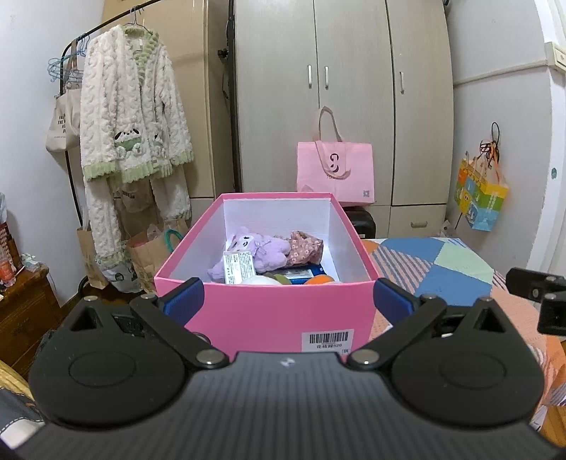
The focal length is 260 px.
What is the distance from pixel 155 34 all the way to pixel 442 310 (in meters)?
1.283

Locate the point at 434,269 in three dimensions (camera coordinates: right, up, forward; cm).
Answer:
(26.3, -8.8, 40.7)

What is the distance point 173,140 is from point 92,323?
1116mm

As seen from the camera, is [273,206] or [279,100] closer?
[273,206]

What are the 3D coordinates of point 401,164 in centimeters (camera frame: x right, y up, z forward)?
(53.6, 25.5, 112.9)

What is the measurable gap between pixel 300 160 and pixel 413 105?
599 mm

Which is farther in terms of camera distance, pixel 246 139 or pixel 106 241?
pixel 246 139

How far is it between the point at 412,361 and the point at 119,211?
5.090 ft

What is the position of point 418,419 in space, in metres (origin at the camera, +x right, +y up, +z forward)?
(0.026, -0.040, 0.036)

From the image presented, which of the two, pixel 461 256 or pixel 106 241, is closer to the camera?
pixel 461 256

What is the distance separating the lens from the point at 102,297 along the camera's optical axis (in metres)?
1.239

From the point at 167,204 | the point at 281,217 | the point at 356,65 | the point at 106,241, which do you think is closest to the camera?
the point at 281,217

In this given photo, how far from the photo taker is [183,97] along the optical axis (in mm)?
1117

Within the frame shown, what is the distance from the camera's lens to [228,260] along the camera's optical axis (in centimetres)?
34.4

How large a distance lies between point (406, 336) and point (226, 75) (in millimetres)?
1507

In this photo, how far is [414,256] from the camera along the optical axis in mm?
454

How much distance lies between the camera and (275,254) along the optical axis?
36.3 cm

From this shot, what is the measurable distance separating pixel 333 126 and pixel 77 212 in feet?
4.537

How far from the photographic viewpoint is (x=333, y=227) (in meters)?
0.440

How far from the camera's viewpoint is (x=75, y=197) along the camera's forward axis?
3.552 ft

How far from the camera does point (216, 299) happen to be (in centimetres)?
21.3

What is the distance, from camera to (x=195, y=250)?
12.65 inches

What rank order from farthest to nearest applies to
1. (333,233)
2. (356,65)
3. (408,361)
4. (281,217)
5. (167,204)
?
(167,204) → (356,65) → (281,217) → (333,233) → (408,361)
